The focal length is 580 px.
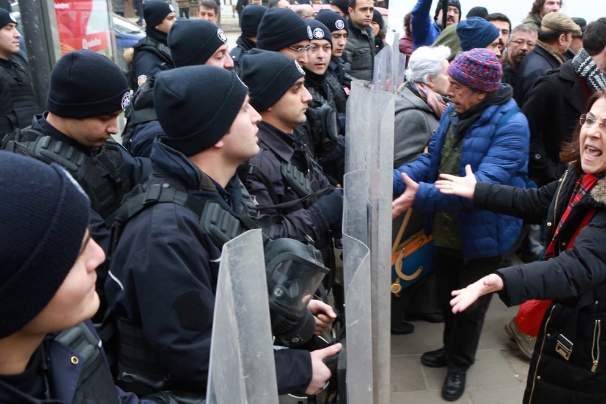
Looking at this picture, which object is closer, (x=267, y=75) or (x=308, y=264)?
(x=308, y=264)

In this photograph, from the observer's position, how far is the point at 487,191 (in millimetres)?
2619

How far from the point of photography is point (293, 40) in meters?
3.81

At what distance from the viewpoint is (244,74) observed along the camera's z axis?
2.75 meters

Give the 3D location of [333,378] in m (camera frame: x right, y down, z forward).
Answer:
(0.11, 0.65, 2.14)

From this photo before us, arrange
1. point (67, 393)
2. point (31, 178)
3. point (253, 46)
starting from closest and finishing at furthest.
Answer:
point (31, 178), point (67, 393), point (253, 46)

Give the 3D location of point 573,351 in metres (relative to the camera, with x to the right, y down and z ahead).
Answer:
(1.01, 0.56, 2.13)

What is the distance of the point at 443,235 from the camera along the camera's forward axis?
3.27 m

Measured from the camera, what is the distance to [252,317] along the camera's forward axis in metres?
1.27

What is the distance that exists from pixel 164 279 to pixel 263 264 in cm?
44

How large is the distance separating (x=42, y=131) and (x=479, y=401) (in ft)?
8.85

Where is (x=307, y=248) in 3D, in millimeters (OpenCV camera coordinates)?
(15, 147, 1838)

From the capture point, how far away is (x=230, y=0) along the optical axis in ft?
107

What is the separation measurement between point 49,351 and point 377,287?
1.16 meters

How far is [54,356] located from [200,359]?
1.71 feet

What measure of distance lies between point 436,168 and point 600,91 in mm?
1197

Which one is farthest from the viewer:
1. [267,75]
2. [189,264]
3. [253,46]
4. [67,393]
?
[253,46]

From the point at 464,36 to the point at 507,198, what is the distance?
1959 millimetres

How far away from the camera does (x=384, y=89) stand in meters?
3.45

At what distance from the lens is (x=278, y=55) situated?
279 centimetres

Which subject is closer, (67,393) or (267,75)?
(67,393)

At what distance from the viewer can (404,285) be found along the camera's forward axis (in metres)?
3.61

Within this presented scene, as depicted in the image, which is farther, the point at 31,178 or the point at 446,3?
the point at 446,3
